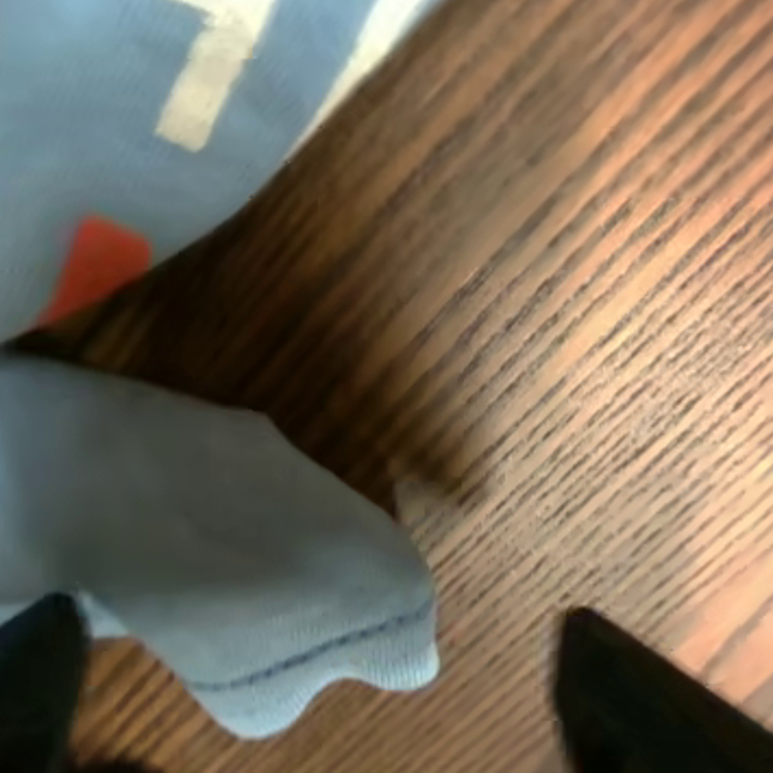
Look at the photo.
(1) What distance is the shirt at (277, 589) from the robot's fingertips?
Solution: Roughly 0.8 centimetres.
